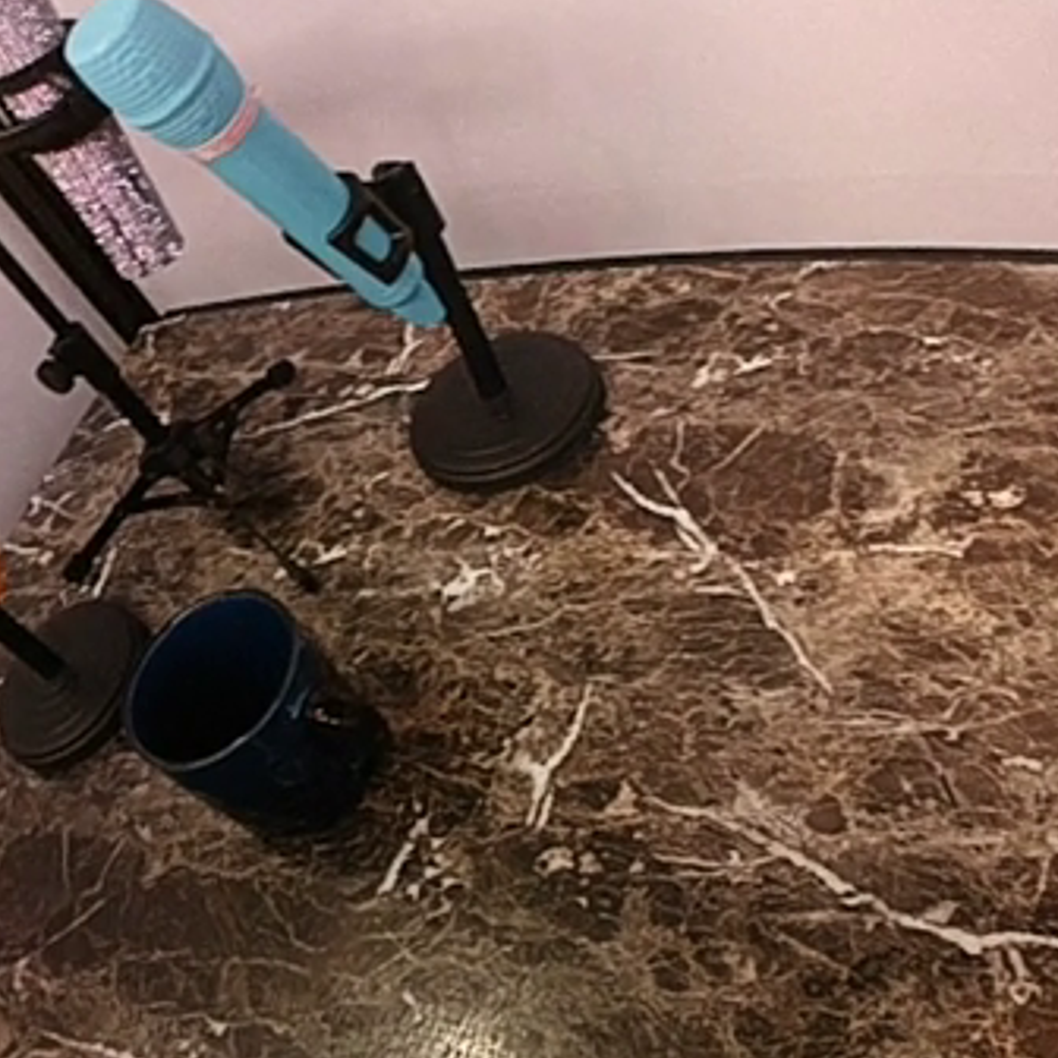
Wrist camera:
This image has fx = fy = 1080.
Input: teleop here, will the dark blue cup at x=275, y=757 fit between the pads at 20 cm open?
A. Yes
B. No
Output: A.
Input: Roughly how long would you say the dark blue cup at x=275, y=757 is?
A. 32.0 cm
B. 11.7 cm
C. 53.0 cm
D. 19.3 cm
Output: B.
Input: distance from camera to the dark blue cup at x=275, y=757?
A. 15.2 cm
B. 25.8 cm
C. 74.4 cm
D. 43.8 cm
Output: D.
